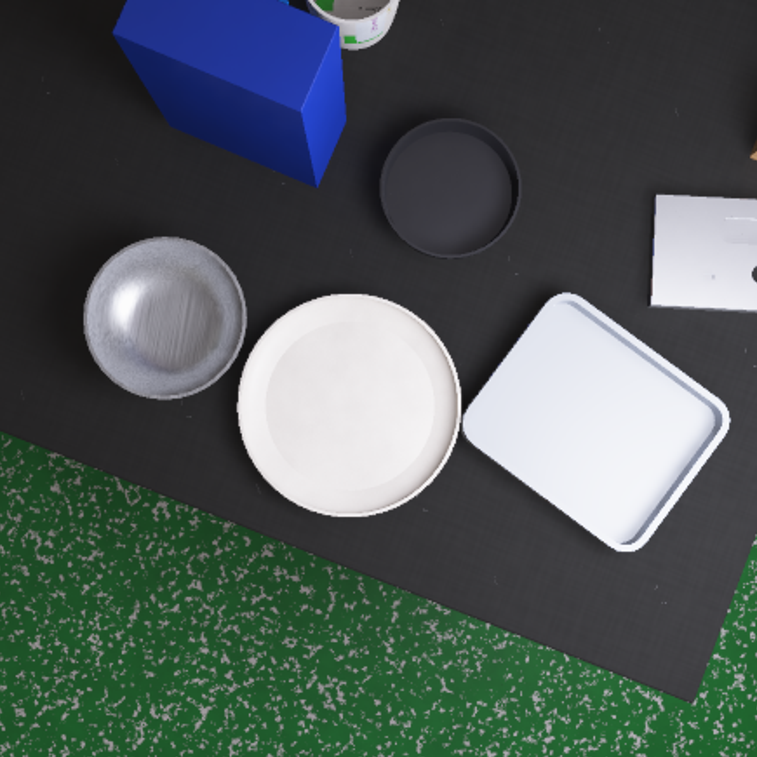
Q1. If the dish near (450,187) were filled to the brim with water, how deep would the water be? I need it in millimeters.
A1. 18 mm

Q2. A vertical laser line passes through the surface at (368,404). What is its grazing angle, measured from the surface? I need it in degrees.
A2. 90 deg

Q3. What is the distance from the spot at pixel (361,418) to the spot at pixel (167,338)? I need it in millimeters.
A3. 181 mm

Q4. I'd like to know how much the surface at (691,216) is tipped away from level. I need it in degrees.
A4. 0 deg

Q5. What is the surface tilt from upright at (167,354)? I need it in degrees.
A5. 88 deg

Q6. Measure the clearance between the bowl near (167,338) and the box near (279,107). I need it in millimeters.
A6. 91 mm

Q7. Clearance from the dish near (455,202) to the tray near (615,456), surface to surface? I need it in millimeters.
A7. 67 mm

